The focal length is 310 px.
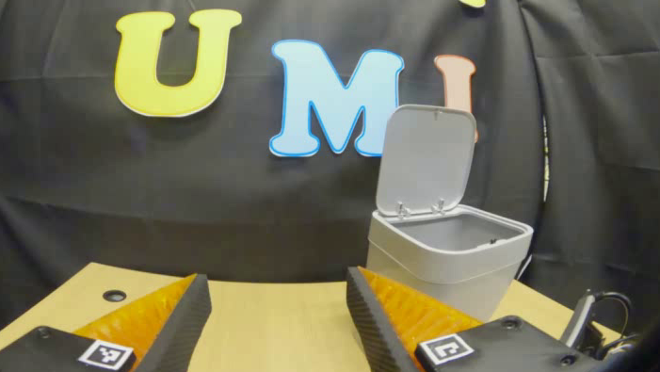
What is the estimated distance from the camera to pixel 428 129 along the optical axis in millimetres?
522

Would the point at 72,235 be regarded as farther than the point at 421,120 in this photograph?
Yes

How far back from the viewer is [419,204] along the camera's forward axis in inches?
22.49

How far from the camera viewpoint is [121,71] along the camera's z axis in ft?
1.928

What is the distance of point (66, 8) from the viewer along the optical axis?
485mm

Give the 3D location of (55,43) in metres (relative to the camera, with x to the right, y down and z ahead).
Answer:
(-0.777, -0.444, 0.497)

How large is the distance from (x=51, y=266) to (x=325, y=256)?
845 millimetres

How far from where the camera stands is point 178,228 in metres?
0.698

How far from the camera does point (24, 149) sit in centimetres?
51.9

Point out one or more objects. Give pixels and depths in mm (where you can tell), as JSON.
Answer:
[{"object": "bin", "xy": [445, 252], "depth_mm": 340}, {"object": "cable", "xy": [616, 296]}]

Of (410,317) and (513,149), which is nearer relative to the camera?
(410,317)

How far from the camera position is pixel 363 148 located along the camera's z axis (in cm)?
81.3

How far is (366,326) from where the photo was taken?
115 mm

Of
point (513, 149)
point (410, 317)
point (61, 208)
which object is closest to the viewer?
point (410, 317)

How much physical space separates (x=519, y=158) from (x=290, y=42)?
0.988 m

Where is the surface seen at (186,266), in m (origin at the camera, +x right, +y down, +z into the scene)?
(-0.368, 0.262, 0.722)

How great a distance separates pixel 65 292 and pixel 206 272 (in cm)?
38.6

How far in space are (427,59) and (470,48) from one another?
0.782 feet
